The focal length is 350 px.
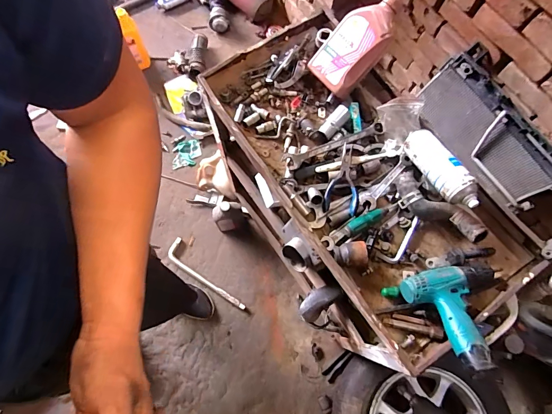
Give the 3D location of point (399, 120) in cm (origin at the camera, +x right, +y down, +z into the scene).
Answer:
(27.3, -19.2, 77.4)

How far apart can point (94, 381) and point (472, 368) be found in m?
0.530

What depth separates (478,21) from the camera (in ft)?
2.944

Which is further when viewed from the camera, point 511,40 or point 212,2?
point 212,2

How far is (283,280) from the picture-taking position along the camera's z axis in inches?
53.82

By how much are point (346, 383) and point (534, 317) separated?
2.063ft

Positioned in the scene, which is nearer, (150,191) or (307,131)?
(150,191)

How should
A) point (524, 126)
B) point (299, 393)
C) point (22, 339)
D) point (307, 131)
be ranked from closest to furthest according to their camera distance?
point (22, 339) < point (307, 131) < point (524, 126) < point (299, 393)

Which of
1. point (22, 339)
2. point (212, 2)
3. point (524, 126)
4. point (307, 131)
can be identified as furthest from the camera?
point (212, 2)

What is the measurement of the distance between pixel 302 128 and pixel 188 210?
0.834 metres

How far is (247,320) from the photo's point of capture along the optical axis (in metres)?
1.323

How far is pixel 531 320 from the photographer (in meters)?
1.107

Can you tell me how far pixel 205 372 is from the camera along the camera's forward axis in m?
1.277

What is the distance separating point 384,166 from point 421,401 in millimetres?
774

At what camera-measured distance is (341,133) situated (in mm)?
788

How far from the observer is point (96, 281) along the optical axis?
0.345 meters

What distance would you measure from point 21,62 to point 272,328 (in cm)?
123.9

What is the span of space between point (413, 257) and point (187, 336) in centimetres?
94.4

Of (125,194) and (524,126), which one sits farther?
(524,126)

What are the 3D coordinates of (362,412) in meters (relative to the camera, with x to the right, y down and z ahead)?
(0.270, 0.643, 1.094)

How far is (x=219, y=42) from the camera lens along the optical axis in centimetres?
174.2

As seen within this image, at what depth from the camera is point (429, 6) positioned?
1.007m

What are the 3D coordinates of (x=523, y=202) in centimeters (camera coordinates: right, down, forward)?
(68.1, -1.2, 96.2)
